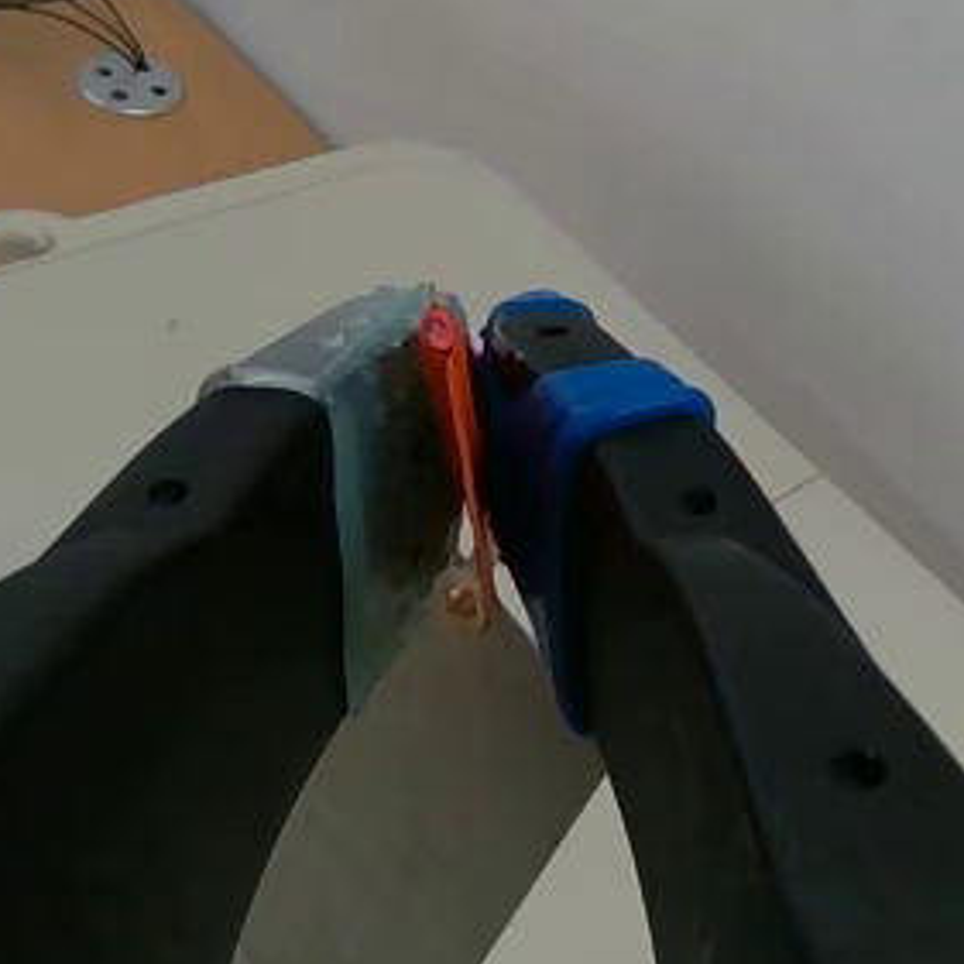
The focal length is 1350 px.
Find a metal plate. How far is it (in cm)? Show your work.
Pixel: (121, 87)
Edge pixels: (77, 77), (178, 94)
Span in the image = sqrt((178 - 77)^2 + (94 - 77)^2) = 102 px
Real span ≈ 7.4 cm
Distance = focal length * real span / span in the image = 1350 * 7.4 / 102 = 97.9 cm
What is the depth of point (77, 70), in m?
1.00
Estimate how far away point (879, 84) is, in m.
0.68
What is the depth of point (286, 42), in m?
1.02
